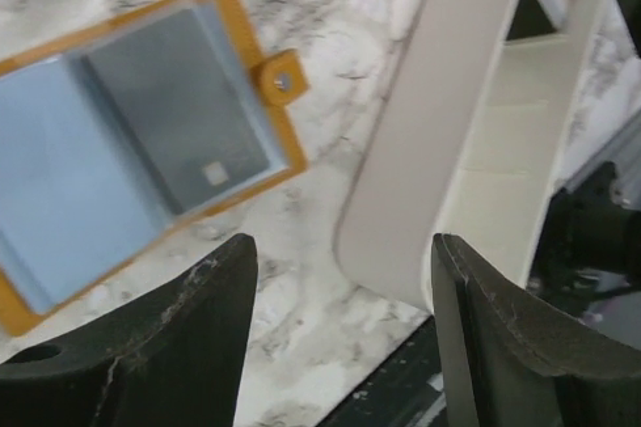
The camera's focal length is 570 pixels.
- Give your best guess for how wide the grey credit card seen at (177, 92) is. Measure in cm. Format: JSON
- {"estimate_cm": 6.1}
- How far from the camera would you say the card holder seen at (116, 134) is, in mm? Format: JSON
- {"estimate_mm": 257}
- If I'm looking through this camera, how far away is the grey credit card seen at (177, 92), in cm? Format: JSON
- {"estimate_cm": 25.9}
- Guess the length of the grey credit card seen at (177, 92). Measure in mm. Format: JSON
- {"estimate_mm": 89}
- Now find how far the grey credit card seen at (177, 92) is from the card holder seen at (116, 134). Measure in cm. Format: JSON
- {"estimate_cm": 3.4}
